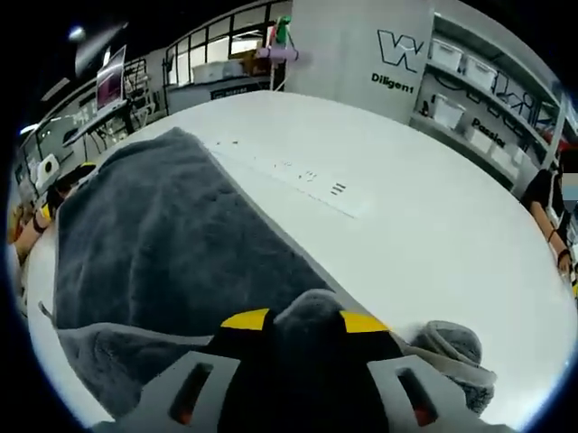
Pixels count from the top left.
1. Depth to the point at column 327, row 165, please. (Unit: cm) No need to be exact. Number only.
25
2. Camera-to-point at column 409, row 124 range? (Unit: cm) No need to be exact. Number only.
173
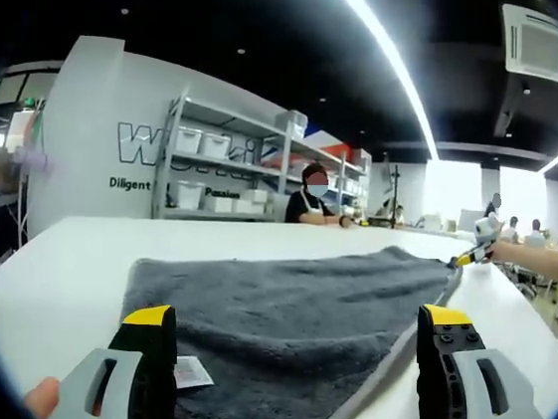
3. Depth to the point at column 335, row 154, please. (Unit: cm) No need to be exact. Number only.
492
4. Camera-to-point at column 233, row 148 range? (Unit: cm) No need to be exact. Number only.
295
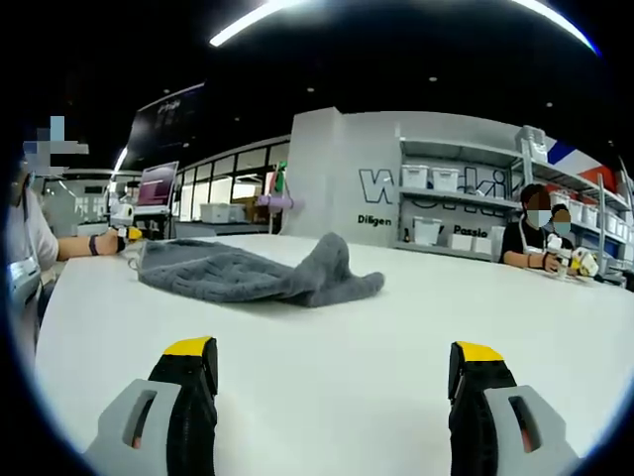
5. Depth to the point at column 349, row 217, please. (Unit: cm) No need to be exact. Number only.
288
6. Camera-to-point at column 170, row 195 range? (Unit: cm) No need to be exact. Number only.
78
